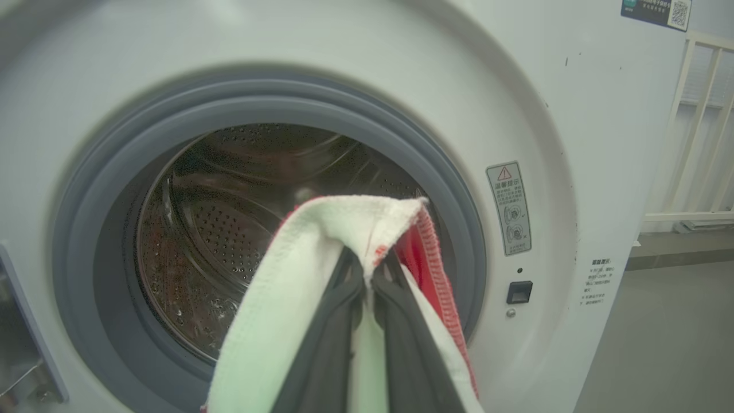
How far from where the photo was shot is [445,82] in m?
0.190

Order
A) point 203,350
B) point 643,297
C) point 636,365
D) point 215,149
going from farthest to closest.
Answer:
point 643,297 > point 636,365 > point 215,149 > point 203,350

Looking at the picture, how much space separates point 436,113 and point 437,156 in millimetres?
30

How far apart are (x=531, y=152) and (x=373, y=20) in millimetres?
149

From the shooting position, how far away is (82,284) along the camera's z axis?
0.638 feet

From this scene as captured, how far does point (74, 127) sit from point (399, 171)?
0.214 metres

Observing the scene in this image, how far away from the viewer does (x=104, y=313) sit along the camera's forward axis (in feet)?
0.694

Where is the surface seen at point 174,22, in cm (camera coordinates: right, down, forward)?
(-11.2, -11.5, 15.4)

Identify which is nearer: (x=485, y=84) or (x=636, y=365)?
(x=485, y=84)

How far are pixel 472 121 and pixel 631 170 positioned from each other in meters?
0.142

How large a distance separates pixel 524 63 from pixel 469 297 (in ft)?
0.617

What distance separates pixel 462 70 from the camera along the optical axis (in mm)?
188

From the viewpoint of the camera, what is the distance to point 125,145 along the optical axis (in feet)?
0.558

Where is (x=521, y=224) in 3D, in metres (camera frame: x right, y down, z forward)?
(0.132, 0.003, 0.241)

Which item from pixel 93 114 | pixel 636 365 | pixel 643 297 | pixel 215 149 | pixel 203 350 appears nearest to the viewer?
pixel 93 114

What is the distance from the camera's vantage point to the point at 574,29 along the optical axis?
0.571ft

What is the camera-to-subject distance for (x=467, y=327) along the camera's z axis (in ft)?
0.865

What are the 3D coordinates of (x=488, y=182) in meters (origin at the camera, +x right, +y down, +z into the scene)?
(0.095, -0.031, 0.223)

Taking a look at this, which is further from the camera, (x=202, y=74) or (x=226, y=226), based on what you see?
(x=226, y=226)

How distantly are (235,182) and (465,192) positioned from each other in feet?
1.553

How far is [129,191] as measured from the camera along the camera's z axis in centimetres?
19.9

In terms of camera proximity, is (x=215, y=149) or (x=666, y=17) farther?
(x=215, y=149)

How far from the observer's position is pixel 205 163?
52.1 cm
